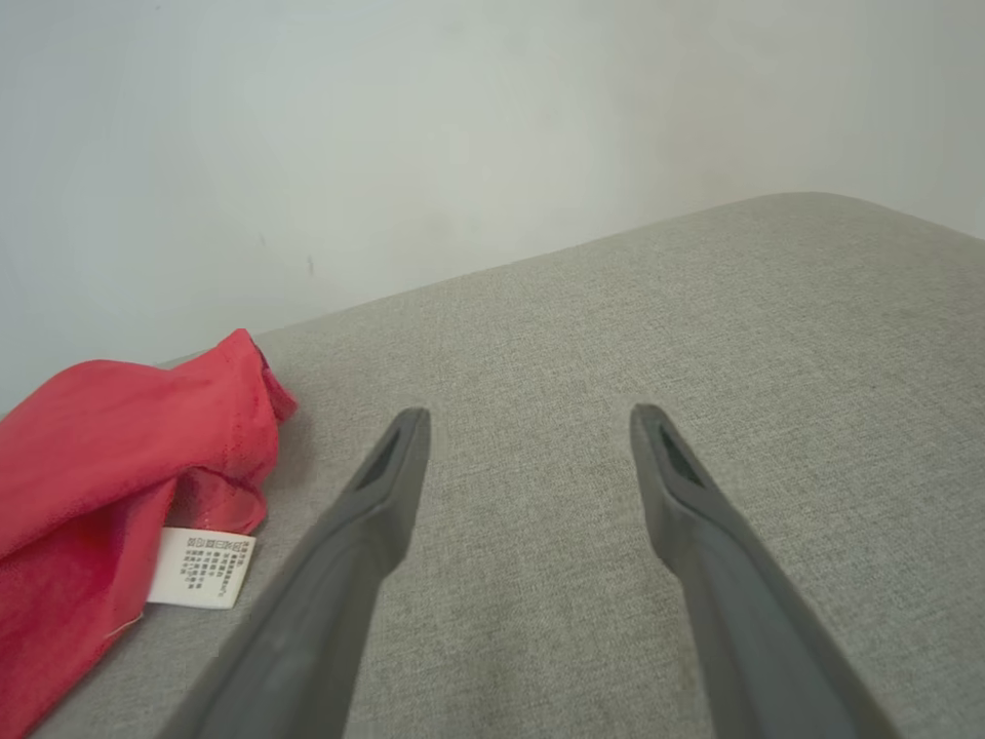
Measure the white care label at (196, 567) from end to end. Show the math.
True size ≈ 3.2 cm
Opposite edges: (156, 563), (244, 573)
Apparent size = √((244 − 156)² + (573 − 563)²) = 89 px
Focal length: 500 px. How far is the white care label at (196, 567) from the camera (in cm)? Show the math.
Distance from the camera = focal length × true size ÷ apparent size = 500 × 3.2 ÷ 89 = 18.0 cm
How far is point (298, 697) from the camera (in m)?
0.056
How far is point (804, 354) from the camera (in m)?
0.227
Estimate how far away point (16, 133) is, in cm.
42.2
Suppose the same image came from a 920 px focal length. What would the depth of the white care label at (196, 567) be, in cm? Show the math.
Distance from the camera = focal length × true size ÷ apparent size = 920 × 3.2 ÷ 89 = 33.1 cm
